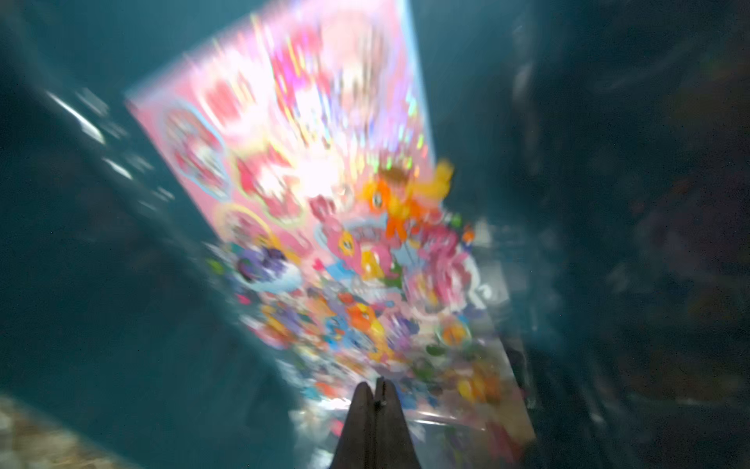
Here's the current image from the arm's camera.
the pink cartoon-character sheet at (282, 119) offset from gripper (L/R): 2.4 cm to the left.
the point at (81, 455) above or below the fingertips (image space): Below.
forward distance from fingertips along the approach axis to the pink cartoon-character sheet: 1.2 cm.
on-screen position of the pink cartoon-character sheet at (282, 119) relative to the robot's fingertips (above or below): Above.
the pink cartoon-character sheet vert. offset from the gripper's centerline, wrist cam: 8.3 cm up.
